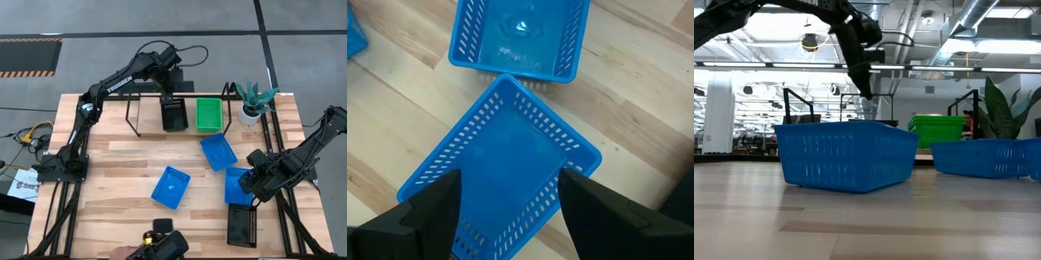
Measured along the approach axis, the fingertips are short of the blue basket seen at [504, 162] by 5.8 in.
